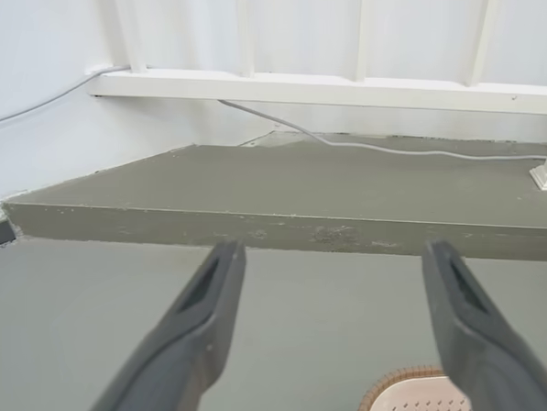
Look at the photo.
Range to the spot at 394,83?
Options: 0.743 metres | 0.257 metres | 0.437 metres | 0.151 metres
0.743 metres
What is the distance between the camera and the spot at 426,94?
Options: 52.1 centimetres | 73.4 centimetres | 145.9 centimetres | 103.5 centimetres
73.4 centimetres
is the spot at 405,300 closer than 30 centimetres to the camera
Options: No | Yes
No
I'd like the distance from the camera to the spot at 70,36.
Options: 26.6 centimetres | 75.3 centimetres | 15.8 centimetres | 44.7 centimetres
75.3 centimetres
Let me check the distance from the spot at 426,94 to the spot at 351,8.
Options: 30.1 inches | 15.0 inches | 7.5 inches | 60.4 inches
7.5 inches
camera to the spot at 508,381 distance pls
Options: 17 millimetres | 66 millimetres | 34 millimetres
66 millimetres
